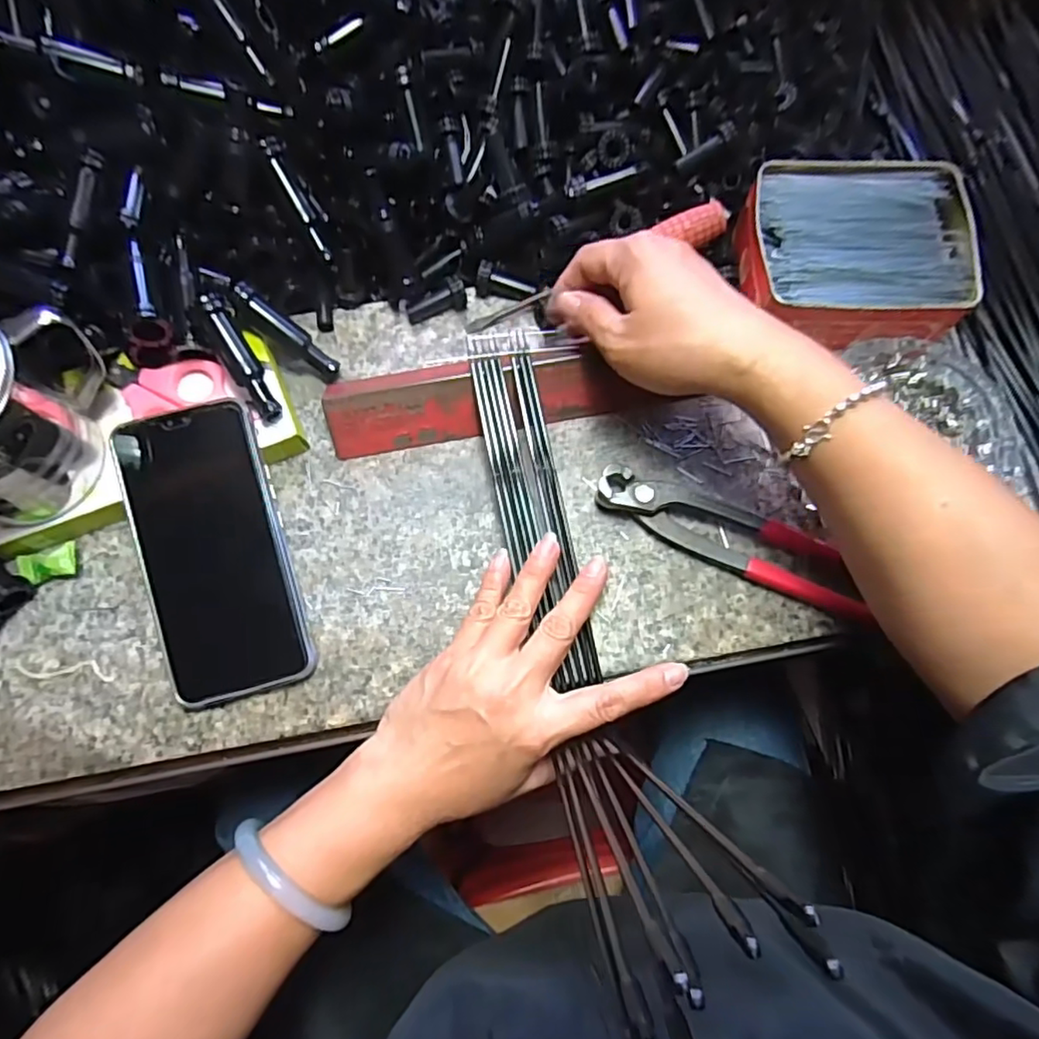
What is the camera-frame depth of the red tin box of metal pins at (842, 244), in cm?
35.5
